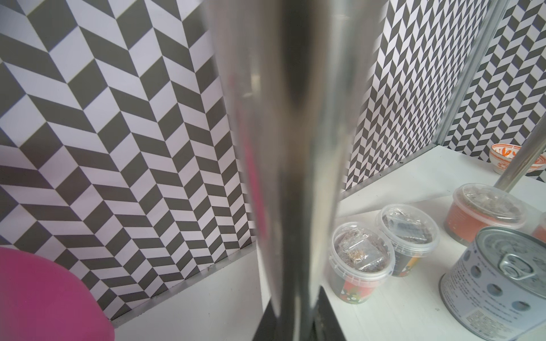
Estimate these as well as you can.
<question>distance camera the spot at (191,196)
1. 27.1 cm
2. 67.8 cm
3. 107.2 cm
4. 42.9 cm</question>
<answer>1.</answer>
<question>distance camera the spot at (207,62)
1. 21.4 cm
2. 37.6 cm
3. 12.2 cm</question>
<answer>1.</answer>
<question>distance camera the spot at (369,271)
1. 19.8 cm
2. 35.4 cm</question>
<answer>1.</answer>
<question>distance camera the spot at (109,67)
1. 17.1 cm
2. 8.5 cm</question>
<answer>1.</answer>
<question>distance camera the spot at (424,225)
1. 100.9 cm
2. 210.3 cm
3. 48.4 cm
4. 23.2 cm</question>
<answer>4.</answer>
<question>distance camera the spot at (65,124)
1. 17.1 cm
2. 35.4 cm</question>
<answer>1.</answer>
